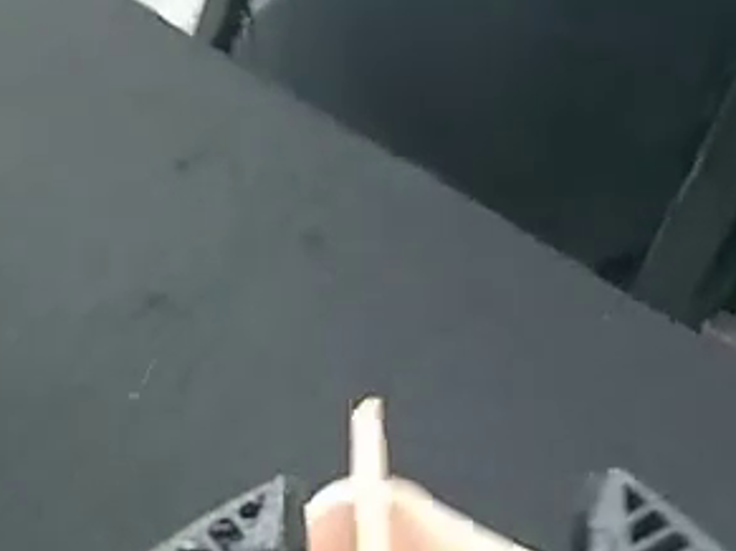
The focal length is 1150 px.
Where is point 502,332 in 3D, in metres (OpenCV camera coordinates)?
(0.050, 0.021, 0.423)

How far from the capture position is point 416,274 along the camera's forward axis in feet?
1.426

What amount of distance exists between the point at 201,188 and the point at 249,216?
0.075 feet

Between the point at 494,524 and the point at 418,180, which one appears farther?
the point at 418,180

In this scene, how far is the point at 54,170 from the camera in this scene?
17.58 inches

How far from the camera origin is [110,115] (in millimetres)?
466

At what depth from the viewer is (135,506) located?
1.214 ft

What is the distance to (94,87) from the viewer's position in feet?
1.555

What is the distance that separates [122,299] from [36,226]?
0.047 m

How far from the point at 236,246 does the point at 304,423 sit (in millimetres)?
79

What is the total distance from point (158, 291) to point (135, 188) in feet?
0.162

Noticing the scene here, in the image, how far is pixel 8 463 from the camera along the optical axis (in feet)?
1.224

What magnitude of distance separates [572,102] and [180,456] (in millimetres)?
336

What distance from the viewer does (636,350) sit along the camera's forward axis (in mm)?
425

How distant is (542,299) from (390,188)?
0.249ft

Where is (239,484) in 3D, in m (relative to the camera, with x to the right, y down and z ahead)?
(-0.043, 0.069, 0.378)

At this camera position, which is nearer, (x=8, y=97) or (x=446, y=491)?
(x=446, y=491)

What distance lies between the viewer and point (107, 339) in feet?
1.328

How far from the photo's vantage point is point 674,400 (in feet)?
1.355

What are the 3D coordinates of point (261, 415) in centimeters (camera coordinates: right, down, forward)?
(-3.6, 4.8, 39.3)

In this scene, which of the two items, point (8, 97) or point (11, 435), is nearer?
point (11, 435)
